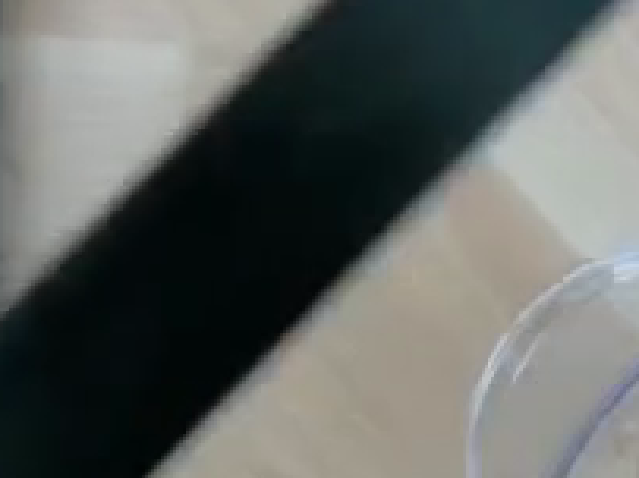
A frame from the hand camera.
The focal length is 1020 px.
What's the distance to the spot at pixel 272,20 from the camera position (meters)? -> About 0.220 meters from the camera.
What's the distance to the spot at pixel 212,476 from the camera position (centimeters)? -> About 17.2 centimeters from the camera.
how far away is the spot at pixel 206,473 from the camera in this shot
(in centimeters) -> About 17.2 centimeters from the camera.
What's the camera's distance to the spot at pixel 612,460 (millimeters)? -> Around 193 millimeters.
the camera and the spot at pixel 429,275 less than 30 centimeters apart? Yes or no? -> yes
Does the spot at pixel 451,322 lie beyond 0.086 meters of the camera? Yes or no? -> yes
